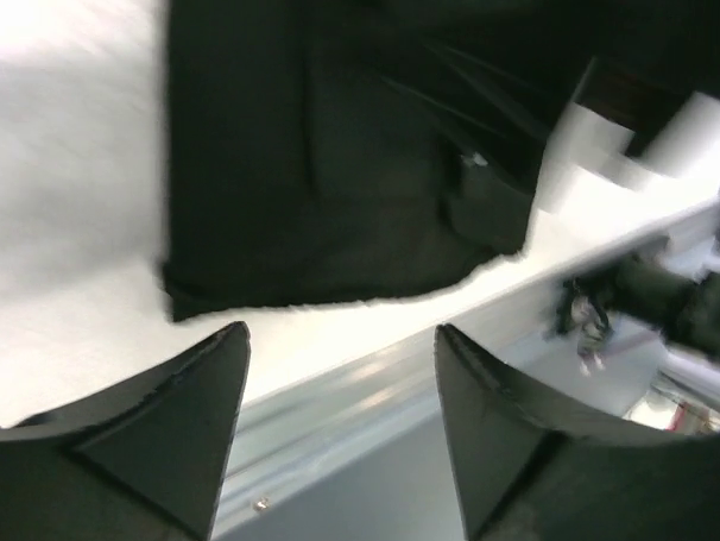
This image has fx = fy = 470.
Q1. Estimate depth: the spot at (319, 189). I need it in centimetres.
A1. 22.5 cm

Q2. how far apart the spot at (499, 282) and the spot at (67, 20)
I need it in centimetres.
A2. 30.9 cm

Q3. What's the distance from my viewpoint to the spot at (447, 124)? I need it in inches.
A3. 6.4 in

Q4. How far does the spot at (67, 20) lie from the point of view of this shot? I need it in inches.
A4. 6.0 in

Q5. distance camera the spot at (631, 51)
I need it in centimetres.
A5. 11.1 cm

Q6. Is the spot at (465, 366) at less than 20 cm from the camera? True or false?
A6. true

